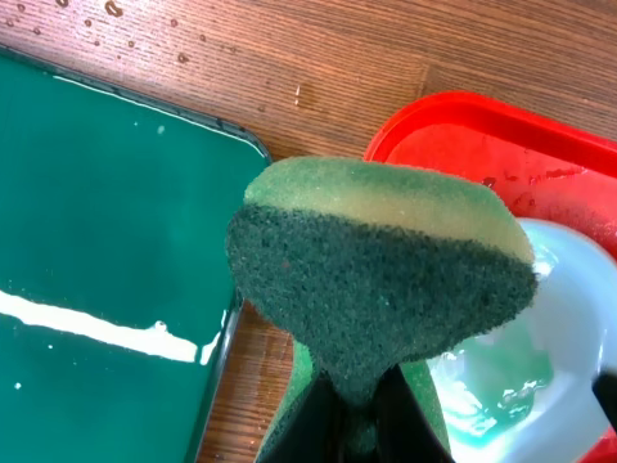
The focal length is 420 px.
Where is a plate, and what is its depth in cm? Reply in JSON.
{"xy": [513, 377], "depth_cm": 26.1}
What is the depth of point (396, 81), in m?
0.21
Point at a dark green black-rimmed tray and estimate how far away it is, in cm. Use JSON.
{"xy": [102, 175], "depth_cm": 21.0}
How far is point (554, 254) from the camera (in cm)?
23.5
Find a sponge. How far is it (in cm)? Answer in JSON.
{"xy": [379, 250], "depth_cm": 6.8}
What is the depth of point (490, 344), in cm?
25.3
